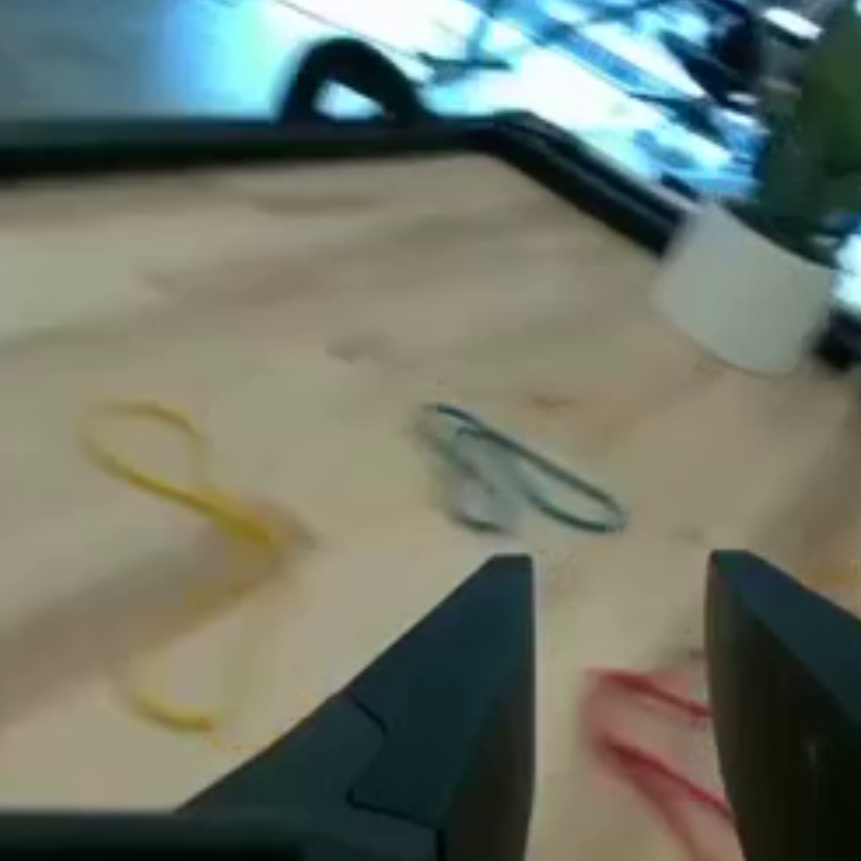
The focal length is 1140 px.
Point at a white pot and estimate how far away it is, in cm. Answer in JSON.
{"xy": [743, 292], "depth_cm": 65.1}
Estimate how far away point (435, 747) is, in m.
0.068
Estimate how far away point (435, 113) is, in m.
0.755
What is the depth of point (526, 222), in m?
0.730
